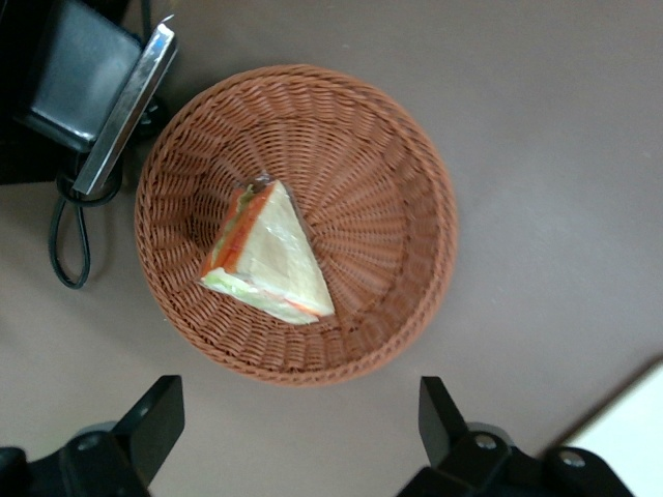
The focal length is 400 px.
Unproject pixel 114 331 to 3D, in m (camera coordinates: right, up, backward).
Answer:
(-0.251, -0.089, -0.456)

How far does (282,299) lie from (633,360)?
0.376 metres

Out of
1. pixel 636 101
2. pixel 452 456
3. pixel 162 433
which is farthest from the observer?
pixel 636 101

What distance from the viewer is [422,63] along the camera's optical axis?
1.211 feet

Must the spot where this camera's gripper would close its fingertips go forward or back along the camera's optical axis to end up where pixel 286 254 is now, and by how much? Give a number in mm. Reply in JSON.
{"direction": "forward", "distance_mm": 176}

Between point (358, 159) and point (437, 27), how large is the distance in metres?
0.137

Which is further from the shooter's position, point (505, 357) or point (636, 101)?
point (505, 357)

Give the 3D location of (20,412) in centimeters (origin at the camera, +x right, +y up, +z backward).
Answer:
(-38.4, -19.4, -48.9)

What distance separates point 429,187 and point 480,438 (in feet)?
0.868

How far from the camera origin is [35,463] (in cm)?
10.3

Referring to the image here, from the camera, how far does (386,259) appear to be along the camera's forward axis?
39.7 cm

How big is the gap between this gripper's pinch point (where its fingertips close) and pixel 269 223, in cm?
18.9

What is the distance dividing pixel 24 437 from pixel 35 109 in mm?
405

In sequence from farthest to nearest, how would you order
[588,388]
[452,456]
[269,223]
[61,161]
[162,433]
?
[588,388], [61,161], [269,223], [162,433], [452,456]

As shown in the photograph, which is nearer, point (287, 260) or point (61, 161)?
point (287, 260)

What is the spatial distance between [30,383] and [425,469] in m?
0.559

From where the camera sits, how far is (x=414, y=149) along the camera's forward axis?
1.078ft

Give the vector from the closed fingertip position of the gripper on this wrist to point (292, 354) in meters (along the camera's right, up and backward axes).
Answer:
(-0.030, -0.050, -0.245)

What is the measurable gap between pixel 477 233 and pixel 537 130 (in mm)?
110

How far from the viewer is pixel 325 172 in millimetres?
380

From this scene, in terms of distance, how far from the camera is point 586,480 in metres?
0.088

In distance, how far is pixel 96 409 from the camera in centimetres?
48.2

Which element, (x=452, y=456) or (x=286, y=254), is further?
(x=286, y=254)

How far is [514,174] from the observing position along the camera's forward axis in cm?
38.6

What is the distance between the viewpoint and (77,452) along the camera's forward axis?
0.324ft

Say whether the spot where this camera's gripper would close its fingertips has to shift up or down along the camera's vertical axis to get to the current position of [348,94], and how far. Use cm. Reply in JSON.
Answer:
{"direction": "up", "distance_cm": 18.2}

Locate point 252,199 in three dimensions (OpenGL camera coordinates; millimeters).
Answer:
(-74, 50, -365)
